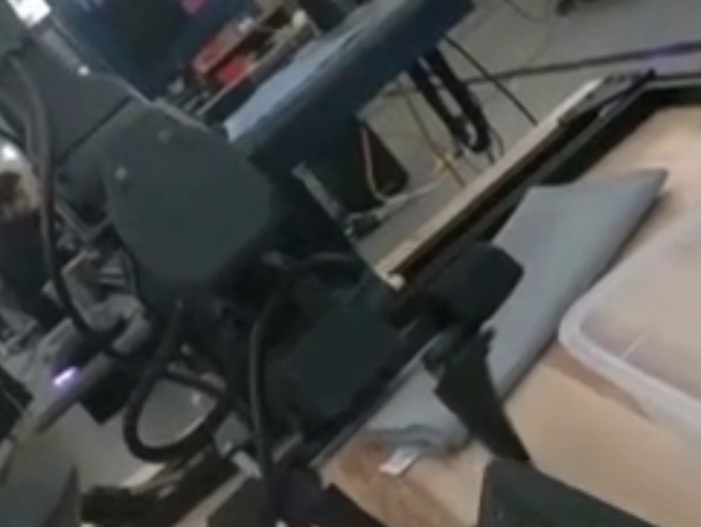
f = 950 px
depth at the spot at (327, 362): 15 in.
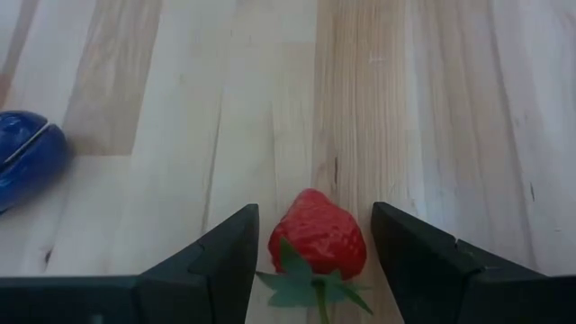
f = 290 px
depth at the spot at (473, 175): 4 in.
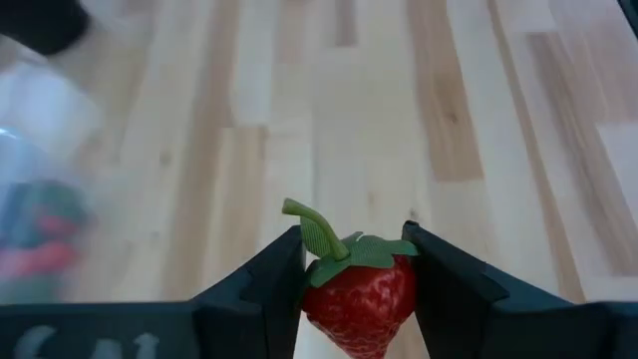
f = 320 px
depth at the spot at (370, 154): 10 in.
